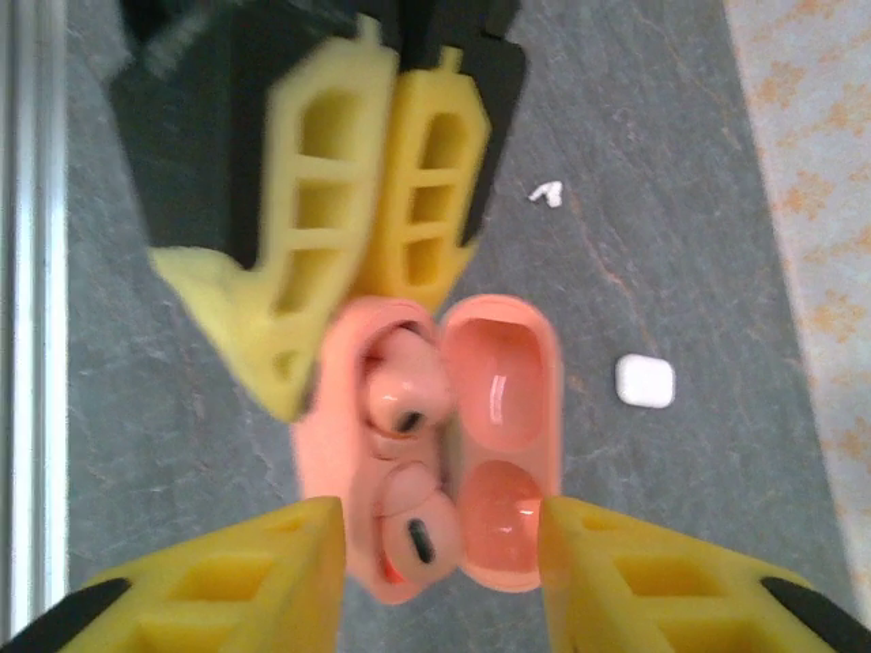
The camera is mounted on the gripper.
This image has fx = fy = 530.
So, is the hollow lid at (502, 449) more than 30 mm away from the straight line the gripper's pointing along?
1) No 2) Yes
1) No
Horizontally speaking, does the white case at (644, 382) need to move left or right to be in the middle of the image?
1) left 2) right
1) left
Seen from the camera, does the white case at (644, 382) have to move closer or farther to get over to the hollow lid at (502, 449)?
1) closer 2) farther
1) closer
